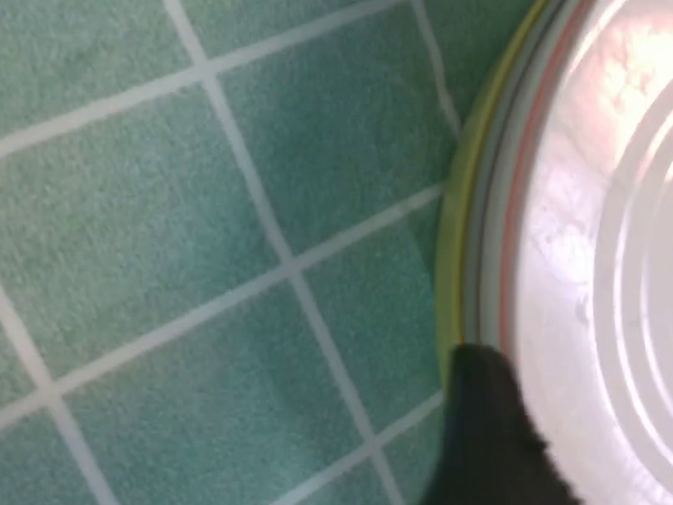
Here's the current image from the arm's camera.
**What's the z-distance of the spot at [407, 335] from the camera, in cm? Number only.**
15.8

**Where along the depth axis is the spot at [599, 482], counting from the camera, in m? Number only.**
0.157

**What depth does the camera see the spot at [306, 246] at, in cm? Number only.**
14.9

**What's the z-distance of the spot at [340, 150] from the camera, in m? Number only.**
0.153

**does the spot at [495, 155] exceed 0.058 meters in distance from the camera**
Yes

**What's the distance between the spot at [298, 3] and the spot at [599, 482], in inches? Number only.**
4.5

